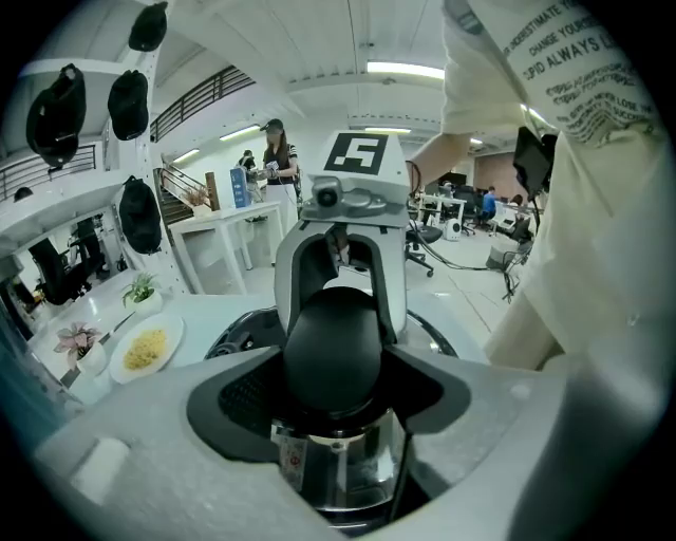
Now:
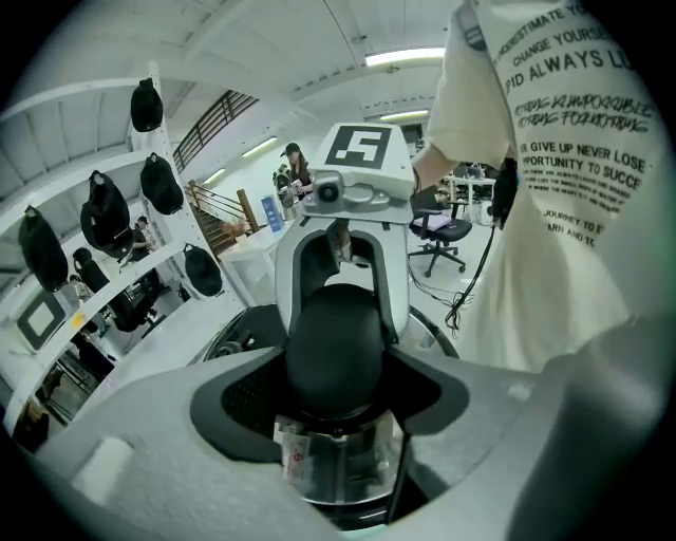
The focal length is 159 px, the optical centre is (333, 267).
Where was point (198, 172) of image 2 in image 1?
[170, 148]
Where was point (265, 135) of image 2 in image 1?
[248, 122]
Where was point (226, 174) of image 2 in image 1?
[199, 157]
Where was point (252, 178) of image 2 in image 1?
[225, 164]
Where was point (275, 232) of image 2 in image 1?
[238, 208]
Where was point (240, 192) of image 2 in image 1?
[209, 175]
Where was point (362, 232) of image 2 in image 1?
moved
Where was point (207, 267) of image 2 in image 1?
[146, 209]
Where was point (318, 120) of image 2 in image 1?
[305, 119]
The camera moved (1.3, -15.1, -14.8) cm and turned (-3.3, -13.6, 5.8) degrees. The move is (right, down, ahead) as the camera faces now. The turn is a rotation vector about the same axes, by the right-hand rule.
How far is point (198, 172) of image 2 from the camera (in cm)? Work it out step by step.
Match in image 1: (170, 148)
Lens distortion: too large to triangulate
Estimated depth ≈ 369.1 cm
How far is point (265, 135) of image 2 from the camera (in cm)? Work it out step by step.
Match in image 1: (248, 122)
Lens distortion: too large to triangulate
Estimated depth ≈ 336.2 cm
